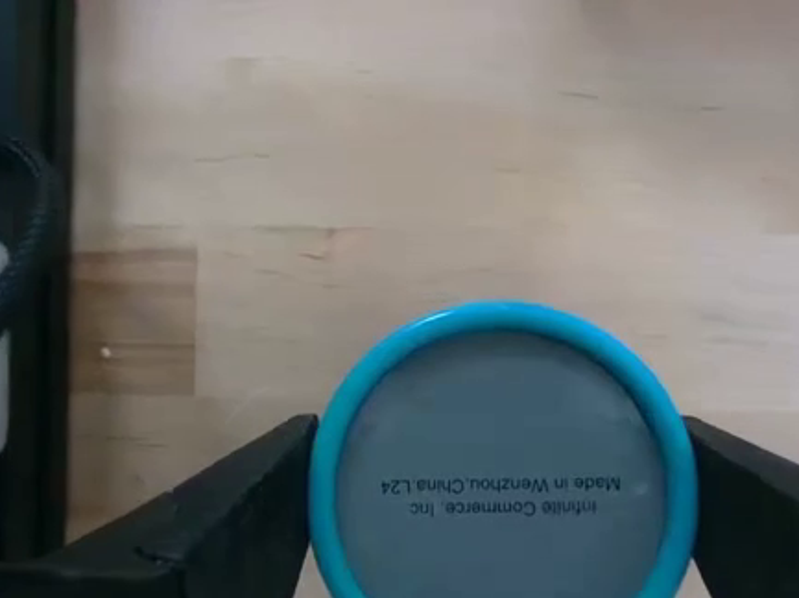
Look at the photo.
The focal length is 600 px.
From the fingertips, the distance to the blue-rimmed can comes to 1.5 centimetres.
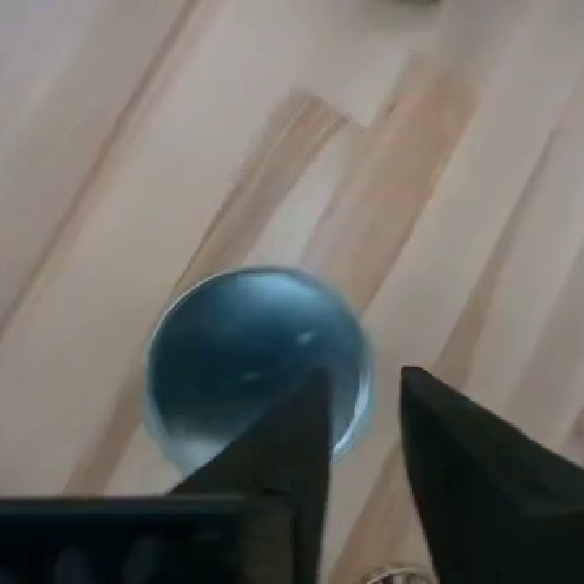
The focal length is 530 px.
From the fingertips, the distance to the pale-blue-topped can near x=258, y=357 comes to 5.0 centimetres.
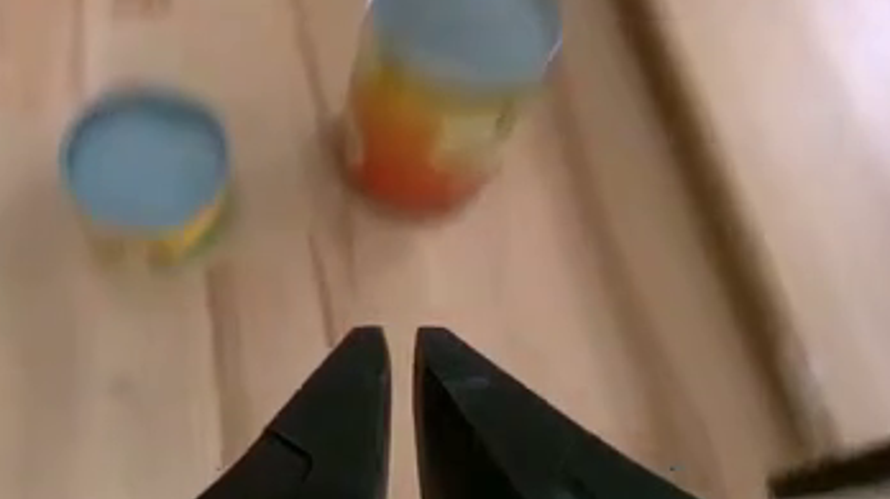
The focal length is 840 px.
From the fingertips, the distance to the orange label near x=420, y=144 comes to 19.5 centimetres.
